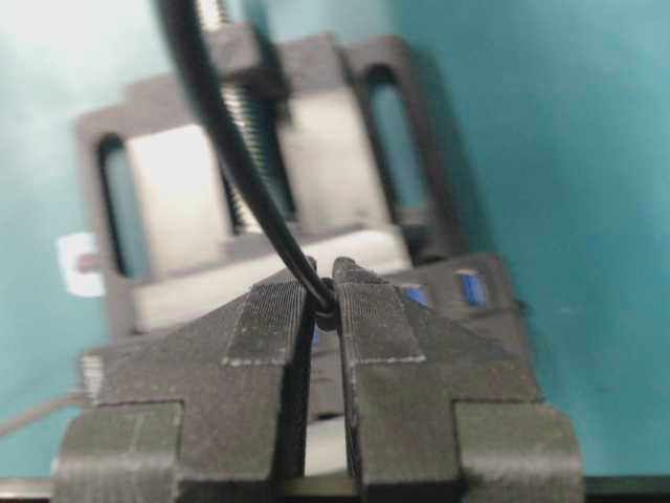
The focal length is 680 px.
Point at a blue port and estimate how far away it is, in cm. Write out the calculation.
Position in the image: (473, 285)
Edge pixels: (467, 269), (479, 306)
Apparent size = sqrt((479 - 467)^2 + (306 - 269)^2) = 39 px
Physical size ≈ 1.4 cm
Distance = focal length * physical size / apparent size = 680 * 1.4 / 39 = 24.4 cm
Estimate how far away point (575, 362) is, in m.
0.292
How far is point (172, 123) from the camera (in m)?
0.296
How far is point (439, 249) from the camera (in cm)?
29.5
